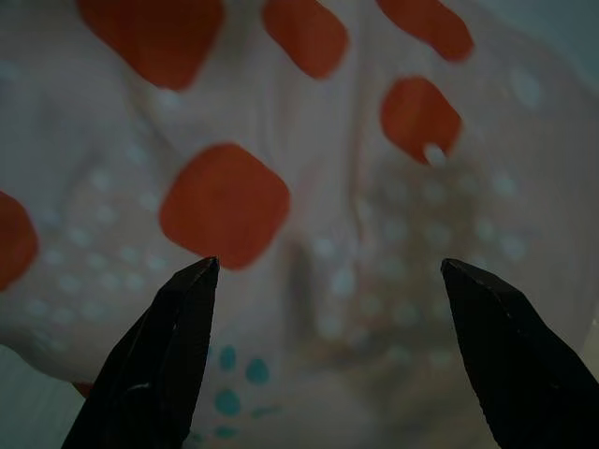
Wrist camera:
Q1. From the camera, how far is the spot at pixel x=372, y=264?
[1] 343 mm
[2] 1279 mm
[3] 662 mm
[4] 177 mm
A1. 4

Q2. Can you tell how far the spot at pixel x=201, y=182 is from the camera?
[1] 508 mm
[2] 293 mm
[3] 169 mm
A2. 3

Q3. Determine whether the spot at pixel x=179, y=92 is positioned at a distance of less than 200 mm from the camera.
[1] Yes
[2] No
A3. 1

